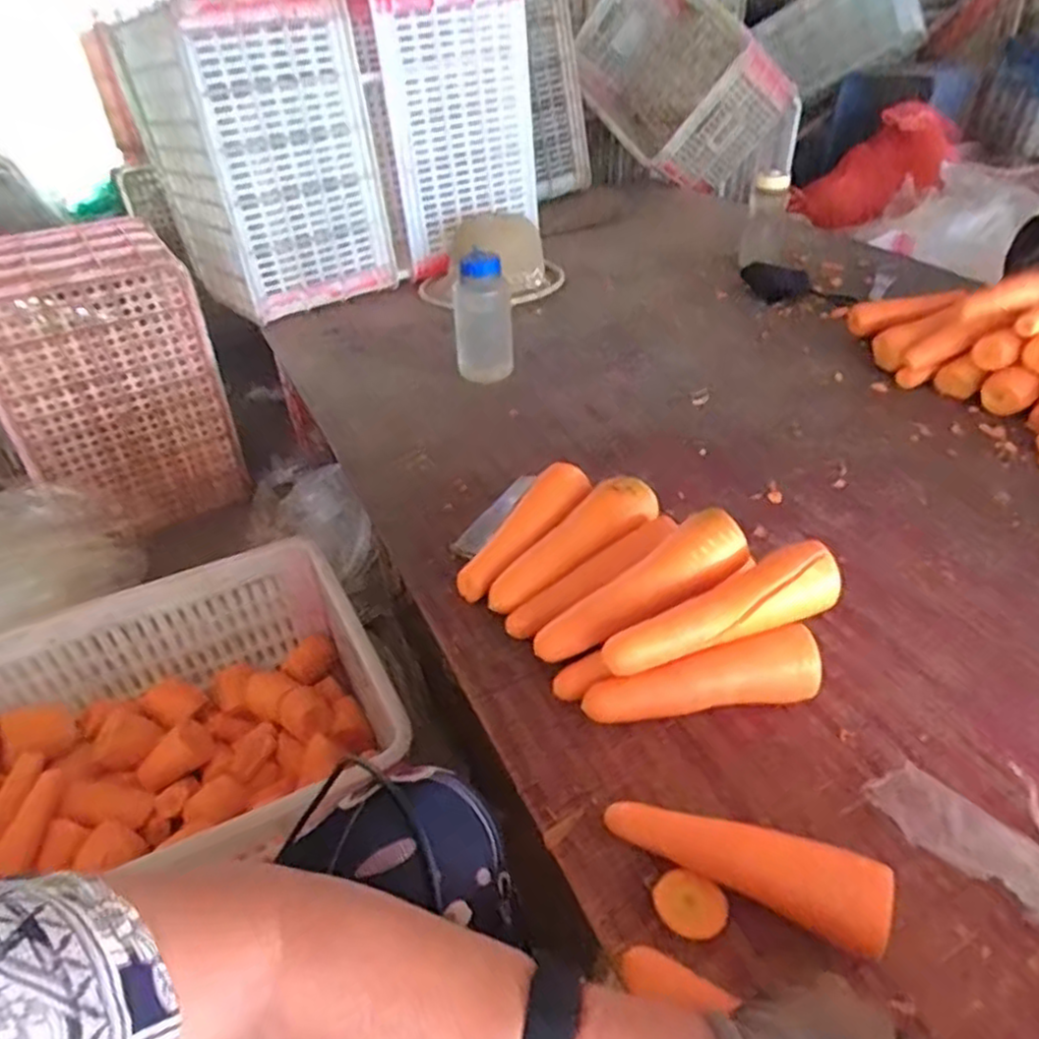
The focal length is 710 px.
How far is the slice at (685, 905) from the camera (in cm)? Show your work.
Opposite edges: (652, 905), (729, 905)
True size ~ 4.8 cm
Size in pixels = 729 - 652 = 77 px
Depth = focal length * true size / size in pixels = 710 * 4.8 / 77 = 44.3 cm
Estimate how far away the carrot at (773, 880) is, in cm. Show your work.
Opposite edges: (609, 805), (888, 945)
True size ~ 19.9 cm
Size in pixels = sqrt((888 - 609)**2 + (945 - 805)**2) = 312 px
Depth = focal length * true size / size in pixels = 710 * 19.9 / 312 = 45.3 cm
